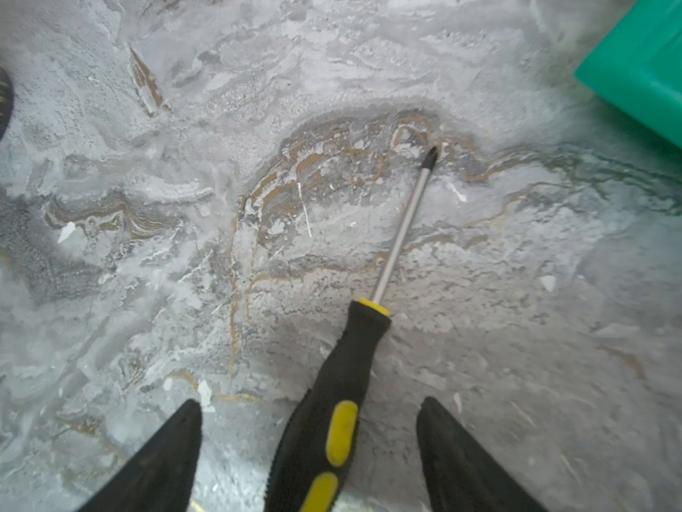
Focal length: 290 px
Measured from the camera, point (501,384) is 120 mm away.
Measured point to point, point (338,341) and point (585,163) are 127 mm apart.
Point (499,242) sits 130 mm from the camera.
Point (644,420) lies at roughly 116 mm from the camera.
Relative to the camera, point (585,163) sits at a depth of 134 mm.
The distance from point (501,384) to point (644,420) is 46 mm.
